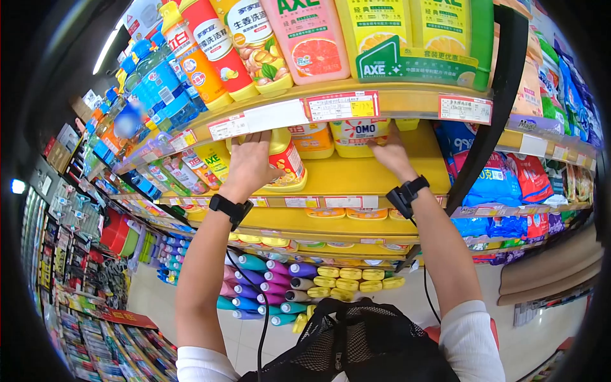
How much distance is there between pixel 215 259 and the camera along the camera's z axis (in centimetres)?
27.3

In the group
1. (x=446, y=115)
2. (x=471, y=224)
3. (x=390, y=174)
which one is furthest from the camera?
(x=471, y=224)

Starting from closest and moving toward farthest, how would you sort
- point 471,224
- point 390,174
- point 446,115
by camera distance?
point 446,115 → point 390,174 → point 471,224

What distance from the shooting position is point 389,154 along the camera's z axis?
34.6cm

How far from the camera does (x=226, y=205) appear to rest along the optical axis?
29.3cm

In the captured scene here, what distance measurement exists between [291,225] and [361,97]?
2.022 feet

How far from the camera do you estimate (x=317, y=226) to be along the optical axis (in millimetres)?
756

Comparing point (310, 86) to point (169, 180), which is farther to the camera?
point (169, 180)

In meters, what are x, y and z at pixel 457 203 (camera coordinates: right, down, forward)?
(0.349, 0.014, 0.373)

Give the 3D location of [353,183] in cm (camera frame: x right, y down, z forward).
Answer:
(9.9, -3.2, 45.3)

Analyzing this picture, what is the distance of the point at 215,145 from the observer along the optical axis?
0.42 metres

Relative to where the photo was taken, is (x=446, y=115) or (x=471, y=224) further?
(x=471, y=224)

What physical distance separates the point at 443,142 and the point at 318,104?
43.2 centimetres

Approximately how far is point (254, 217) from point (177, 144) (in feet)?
1.59

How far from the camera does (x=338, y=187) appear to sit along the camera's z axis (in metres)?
0.46

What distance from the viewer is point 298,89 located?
247 millimetres

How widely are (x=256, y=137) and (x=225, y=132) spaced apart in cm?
6.2

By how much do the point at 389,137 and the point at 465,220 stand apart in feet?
1.56

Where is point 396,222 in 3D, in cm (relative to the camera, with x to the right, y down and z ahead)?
(30.2, 9.1, 64.9)

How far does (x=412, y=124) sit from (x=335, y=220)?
440mm

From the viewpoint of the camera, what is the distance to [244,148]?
33.6cm

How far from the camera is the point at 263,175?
0.34 m

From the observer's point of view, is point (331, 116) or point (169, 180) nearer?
point (331, 116)
